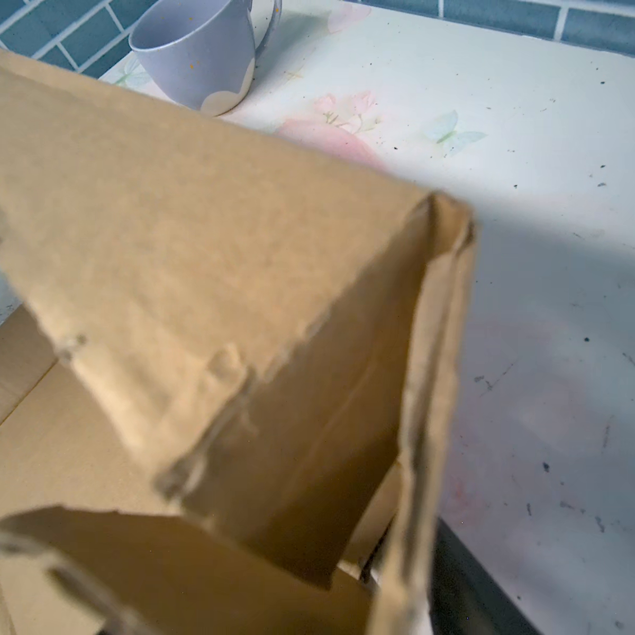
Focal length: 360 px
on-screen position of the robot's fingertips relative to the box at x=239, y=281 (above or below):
below
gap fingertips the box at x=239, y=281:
2.9 inches
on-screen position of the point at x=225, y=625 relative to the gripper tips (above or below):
below
